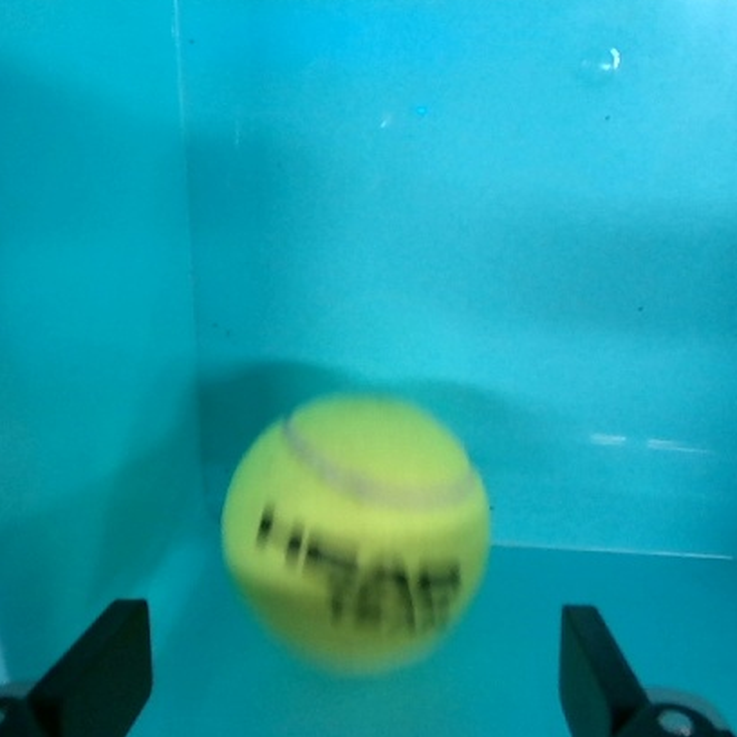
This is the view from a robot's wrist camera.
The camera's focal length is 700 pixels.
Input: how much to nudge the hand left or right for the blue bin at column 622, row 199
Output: Probably 7.1 cm right.
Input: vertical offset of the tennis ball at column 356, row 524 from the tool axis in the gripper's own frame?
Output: You need 2.1 cm up.
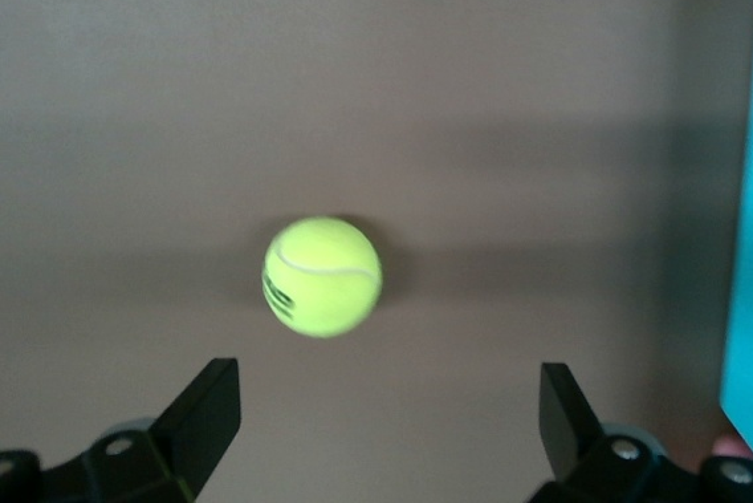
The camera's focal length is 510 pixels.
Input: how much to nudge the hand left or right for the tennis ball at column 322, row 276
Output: Probably 4.7 cm left.
